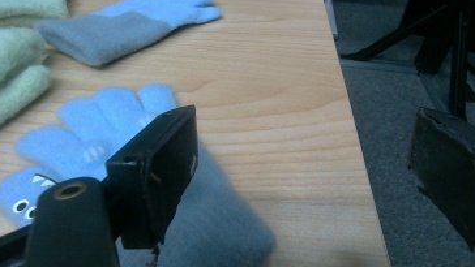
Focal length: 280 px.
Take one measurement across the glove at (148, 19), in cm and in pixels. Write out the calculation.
True span ~ 12.4 cm
Endpoints: (56, 47), (211, 1)
Apparent span = sqrt((211 - 56)**2 + (47 - 1)**2) = 162 px
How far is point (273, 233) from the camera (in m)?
0.12
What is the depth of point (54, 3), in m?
0.22
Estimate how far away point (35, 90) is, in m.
0.16
